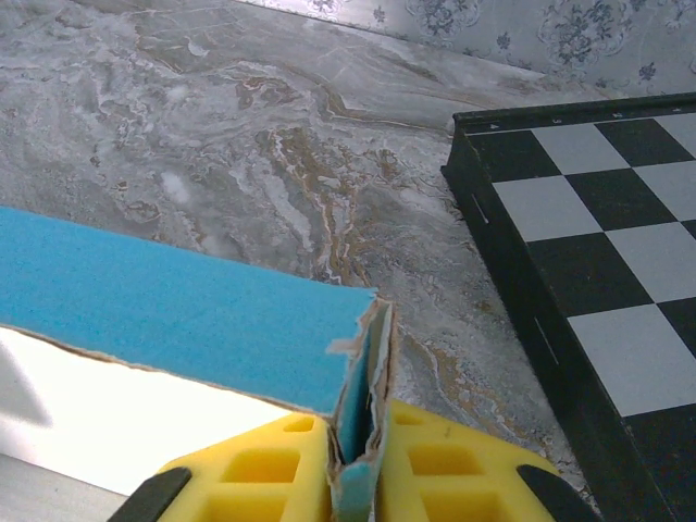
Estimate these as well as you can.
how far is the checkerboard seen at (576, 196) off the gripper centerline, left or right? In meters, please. Roughly 0.113 meters to the right for the checkerboard seen at (576, 196).
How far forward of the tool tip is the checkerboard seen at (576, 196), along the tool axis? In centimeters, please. About 13.4 centimeters, forward only.
